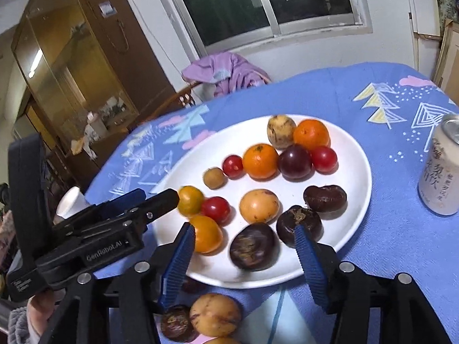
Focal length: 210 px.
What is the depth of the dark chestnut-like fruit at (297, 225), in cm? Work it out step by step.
Physical size ≈ 4.1 cm
Edges: (276, 232), (320, 218)
Apparent size = √((320 - 276)² + (232 - 218)²) = 46 px
Distance from the camera = focal length × physical size / apparent size = 210 × 4.1 / 46 = 18.7 cm
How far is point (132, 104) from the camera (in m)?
1.054
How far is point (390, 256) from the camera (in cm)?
15.0
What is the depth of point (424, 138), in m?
0.215
